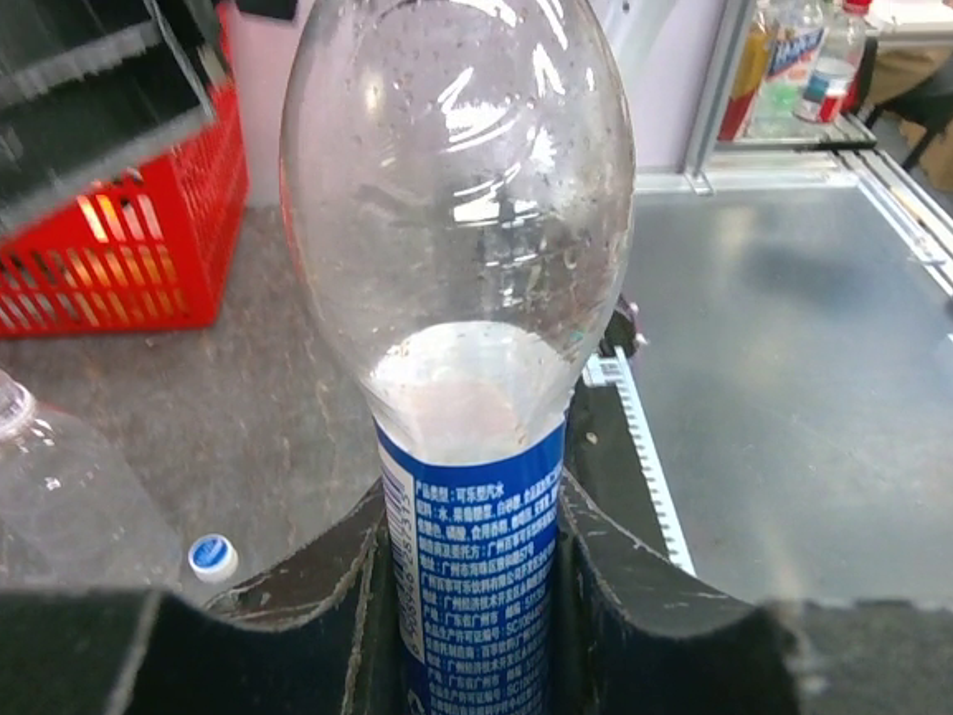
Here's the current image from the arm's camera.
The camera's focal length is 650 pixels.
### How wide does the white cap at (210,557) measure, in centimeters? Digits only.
3.6

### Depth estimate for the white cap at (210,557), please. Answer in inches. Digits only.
18.0

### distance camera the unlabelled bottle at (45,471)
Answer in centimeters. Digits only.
32.9

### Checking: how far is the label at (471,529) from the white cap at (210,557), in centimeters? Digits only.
42.5

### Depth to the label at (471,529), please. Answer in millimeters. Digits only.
92

